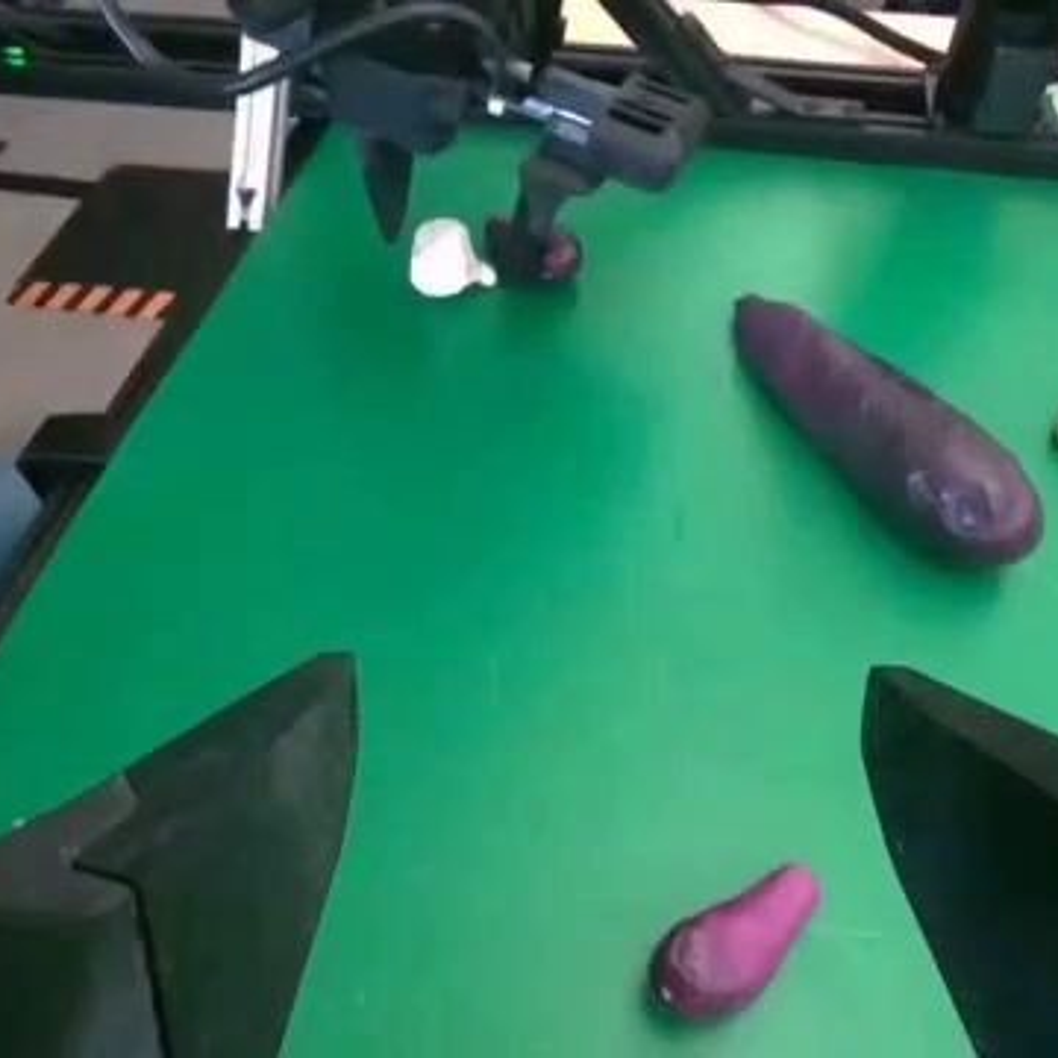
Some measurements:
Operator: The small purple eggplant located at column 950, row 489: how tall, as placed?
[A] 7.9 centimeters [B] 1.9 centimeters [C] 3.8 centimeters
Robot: C
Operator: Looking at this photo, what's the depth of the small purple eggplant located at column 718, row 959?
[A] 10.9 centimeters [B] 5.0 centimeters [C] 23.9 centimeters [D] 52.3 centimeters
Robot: C
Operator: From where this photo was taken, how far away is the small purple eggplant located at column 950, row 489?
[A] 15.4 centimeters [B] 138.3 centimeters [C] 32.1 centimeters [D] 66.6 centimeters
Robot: C
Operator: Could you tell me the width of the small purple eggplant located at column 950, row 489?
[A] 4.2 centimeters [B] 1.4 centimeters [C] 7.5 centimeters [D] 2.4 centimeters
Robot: A
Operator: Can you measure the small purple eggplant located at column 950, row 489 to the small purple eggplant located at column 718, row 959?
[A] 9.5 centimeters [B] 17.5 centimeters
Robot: B
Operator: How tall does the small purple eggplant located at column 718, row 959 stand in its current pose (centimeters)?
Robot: 2.3 centimeters
